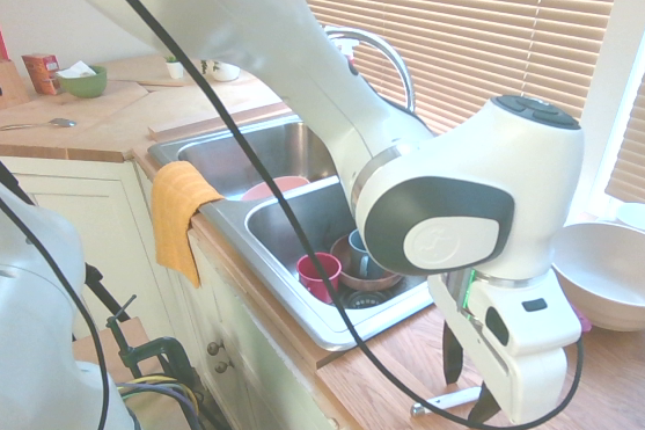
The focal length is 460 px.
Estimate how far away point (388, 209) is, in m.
0.310
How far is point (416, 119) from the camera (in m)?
0.407
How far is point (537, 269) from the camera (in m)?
0.369
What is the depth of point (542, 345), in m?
0.353
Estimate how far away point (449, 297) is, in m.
0.485
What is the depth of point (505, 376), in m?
0.394
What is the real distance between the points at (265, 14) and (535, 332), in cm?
29.2
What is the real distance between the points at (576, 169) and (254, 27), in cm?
23.7
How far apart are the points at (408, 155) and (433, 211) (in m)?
0.050
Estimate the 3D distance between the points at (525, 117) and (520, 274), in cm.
12.5
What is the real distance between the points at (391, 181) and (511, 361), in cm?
17.8
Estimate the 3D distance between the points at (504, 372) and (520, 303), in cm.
6.8
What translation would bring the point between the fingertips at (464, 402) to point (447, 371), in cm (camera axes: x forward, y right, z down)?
1.6, -1.7, -3.2
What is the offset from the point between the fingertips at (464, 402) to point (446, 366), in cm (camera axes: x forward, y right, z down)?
1.0, -1.9, -3.9
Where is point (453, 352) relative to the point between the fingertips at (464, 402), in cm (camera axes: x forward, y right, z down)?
-0.1, -1.4, -5.8
